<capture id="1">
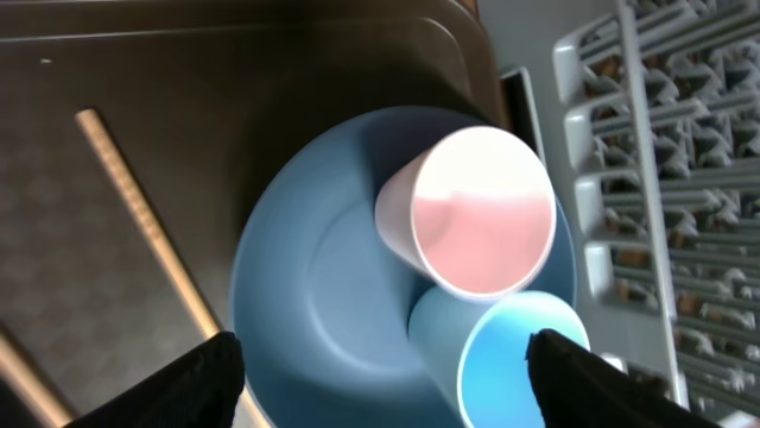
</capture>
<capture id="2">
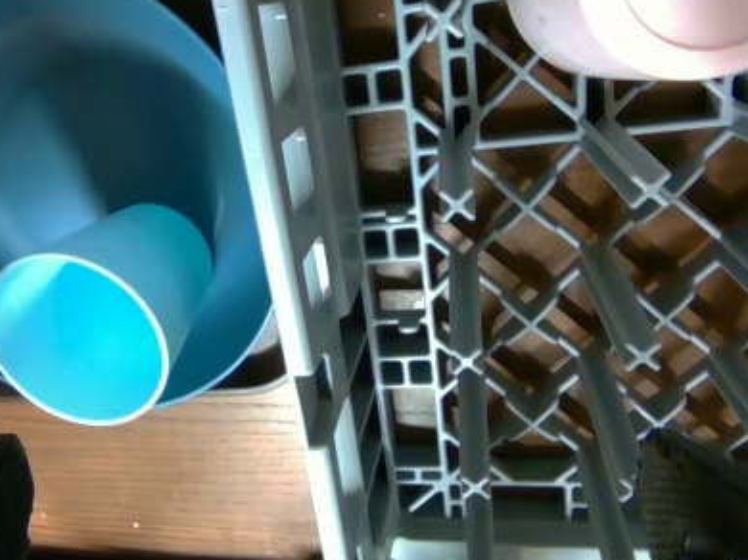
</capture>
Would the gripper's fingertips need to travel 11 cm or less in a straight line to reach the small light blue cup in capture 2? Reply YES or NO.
NO
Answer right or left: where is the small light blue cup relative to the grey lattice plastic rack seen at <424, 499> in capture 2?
left
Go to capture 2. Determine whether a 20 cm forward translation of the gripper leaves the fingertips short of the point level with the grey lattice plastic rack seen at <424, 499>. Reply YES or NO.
NO
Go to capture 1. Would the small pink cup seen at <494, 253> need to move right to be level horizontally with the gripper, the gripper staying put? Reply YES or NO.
NO
